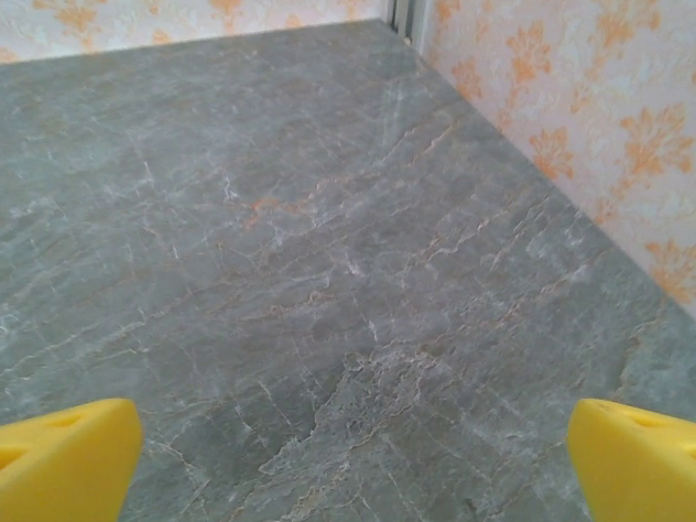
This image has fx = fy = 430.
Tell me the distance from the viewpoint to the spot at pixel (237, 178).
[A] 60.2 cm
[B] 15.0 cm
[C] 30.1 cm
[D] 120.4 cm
C
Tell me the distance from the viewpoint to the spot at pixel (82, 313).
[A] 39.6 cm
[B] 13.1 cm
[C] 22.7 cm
C
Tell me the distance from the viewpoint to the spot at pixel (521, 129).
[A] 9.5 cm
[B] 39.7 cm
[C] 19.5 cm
B
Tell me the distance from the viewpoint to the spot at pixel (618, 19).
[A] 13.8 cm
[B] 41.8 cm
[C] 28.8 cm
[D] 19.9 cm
C
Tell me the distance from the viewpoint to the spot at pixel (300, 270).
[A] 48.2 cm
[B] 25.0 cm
B
